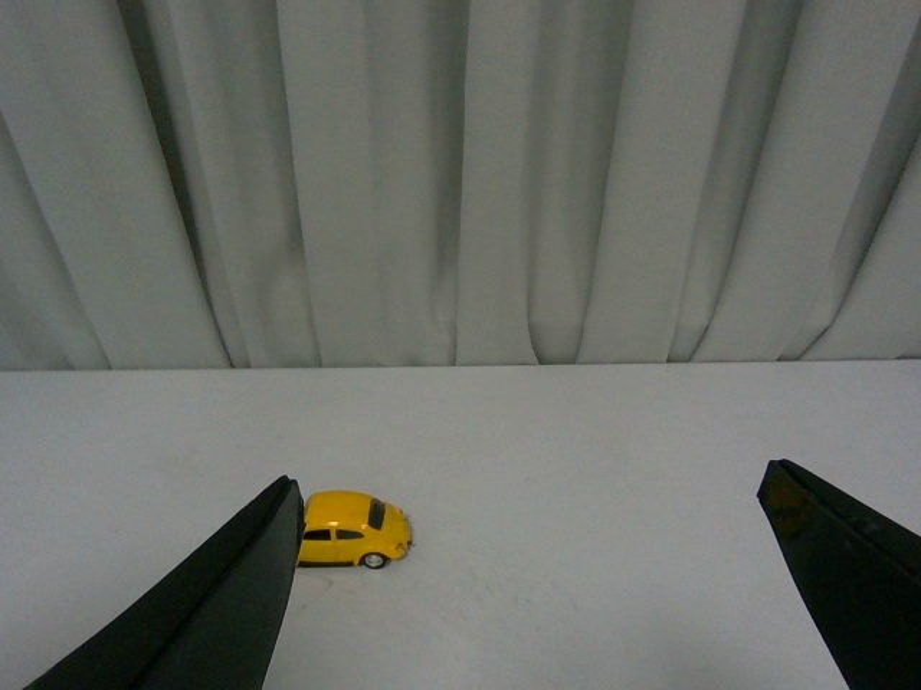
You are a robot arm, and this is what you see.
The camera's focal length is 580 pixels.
how far left-right is the yellow beetle toy at [353, 531] relative to the hand
Measure in mm. Roughly is fine. left by 81 mm
The yellow beetle toy at [353, 531]: how far in front of the fingers, along the direction the hand points? Measure in mm. Roughly is fine. 195 mm
